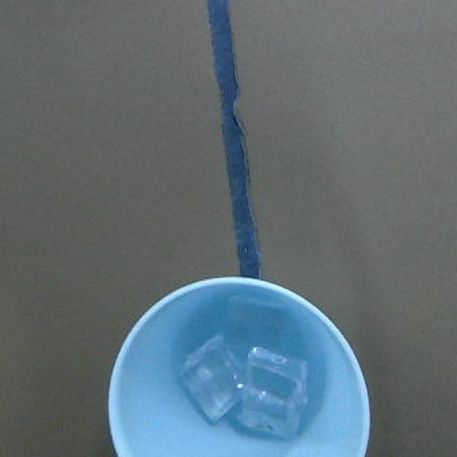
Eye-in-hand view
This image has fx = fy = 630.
Planning a pinch grasp on the ice located at [209, 373]: how wide is it? 2.3 cm
